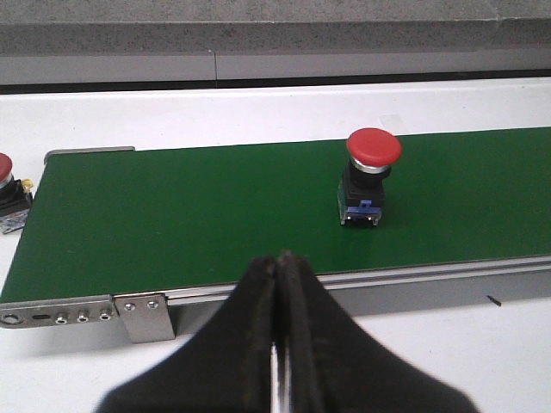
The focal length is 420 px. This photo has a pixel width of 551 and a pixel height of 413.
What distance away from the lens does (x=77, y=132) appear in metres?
0.510

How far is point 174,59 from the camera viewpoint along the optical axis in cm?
55.3

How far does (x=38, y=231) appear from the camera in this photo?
0.325 metres

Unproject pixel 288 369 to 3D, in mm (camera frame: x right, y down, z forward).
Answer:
(3, 40, 93)

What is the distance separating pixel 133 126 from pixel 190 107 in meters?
0.078

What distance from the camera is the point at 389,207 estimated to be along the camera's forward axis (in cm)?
35.4

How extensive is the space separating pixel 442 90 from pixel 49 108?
526mm

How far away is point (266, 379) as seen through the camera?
73 mm

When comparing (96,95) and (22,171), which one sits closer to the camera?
(22,171)

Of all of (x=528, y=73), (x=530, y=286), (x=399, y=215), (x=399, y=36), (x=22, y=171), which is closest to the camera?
(x=399, y=215)

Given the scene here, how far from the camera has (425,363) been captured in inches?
13.15

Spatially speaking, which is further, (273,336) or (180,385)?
(273,336)

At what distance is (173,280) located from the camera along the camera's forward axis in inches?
11.82

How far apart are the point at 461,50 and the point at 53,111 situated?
1.784 ft

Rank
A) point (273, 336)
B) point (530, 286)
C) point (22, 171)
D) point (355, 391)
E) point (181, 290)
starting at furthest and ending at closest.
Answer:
point (22, 171)
point (530, 286)
point (181, 290)
point (273, 336)
point (355, 391)

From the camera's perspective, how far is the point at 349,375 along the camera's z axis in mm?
64

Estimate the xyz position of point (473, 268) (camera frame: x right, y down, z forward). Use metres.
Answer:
(0.150, 0.061, 0.322)

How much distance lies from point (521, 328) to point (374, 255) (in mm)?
152

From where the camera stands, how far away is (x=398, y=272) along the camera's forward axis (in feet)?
1.029

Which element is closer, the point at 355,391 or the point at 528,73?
the point at 355,391

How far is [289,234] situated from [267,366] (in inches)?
10.14

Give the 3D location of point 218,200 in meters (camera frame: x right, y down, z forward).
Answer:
(-0.049, 0.011, 0.356)

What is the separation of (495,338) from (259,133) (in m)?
0.328
